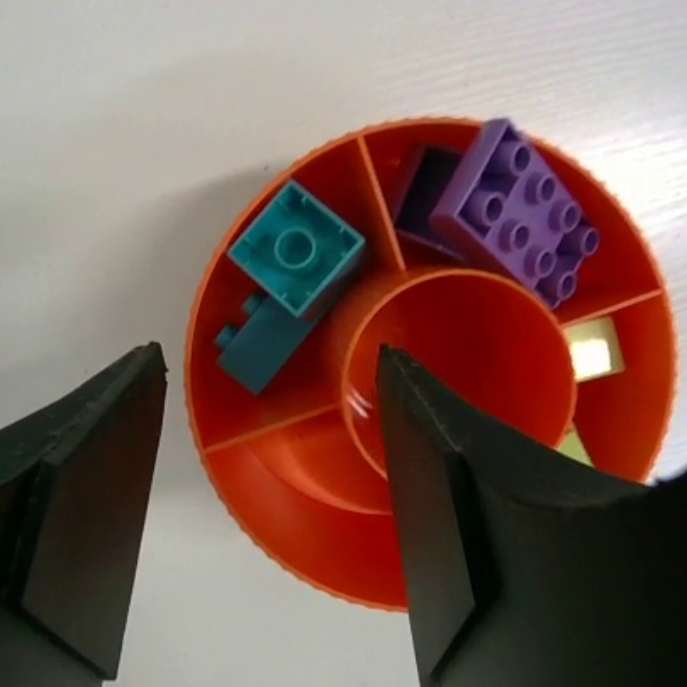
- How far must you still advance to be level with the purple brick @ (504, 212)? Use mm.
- 50 millimetres
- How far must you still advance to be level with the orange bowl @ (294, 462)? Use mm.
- 33 millimetres
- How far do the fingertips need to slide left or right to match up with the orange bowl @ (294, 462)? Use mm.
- Right: 5 millimetres
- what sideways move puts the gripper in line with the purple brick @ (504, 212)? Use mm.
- Right: 64 millimetres
